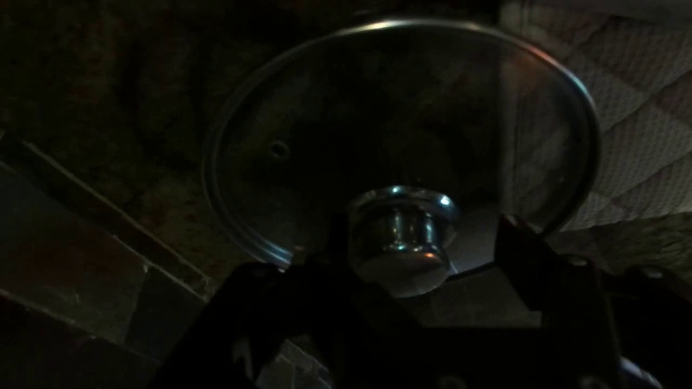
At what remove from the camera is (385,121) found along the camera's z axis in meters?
0.181

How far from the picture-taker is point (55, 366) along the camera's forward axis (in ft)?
0.559

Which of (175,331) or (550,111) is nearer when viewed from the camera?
(550,111)

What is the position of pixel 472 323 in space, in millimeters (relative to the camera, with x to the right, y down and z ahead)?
(114, 119, 368)

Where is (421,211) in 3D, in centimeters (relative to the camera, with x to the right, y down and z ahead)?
(3.4, 0.7, 18.5)

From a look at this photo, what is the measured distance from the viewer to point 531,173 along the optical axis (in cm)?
20.2

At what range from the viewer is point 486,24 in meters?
0.148

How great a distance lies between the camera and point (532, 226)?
22.9 centimetres

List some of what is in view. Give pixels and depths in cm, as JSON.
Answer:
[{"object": "lid", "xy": [378, 123], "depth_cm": 18.2}, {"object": "quilted cloth", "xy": [638, 119], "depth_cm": 18.1}, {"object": "counter", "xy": [119, 119], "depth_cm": 17.7}]

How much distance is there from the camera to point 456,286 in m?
0.311

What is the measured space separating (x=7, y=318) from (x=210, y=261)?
118mm

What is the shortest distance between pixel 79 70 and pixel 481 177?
0.187 metres

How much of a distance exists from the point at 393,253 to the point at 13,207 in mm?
164

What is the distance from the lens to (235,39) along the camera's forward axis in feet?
0.494

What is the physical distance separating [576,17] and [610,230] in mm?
172

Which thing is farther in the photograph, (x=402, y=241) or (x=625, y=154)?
(x=625, y=154)

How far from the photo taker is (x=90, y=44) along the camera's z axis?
15.0 cm

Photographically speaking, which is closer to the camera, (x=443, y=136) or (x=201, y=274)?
(x=443, y=136)
